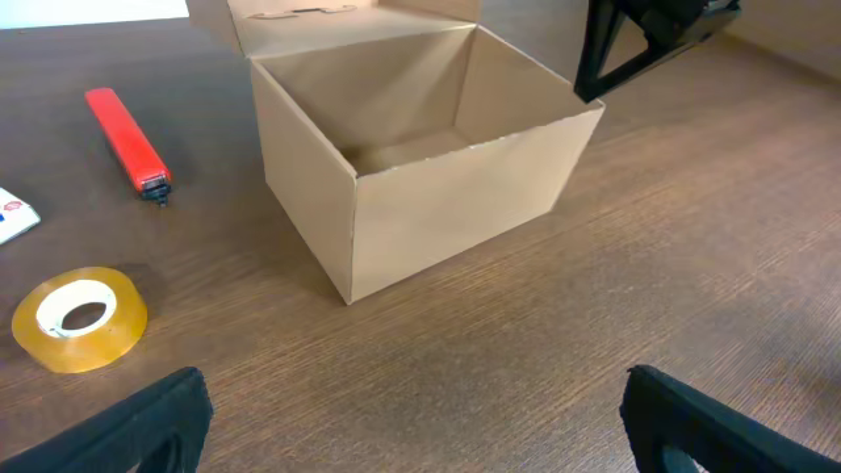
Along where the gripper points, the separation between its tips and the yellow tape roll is 3.6 inches.
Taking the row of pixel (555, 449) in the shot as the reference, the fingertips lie above it.
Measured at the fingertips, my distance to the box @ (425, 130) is 12.8 inches.
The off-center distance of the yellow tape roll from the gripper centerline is 6.8 inches left.
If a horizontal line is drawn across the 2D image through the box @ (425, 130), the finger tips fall below it.
